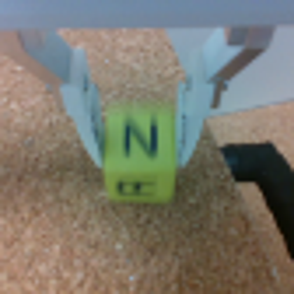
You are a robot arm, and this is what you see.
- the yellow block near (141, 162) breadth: 3.2 cm
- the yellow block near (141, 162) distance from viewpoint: 17.5 cm
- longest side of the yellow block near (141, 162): 4.9 cm
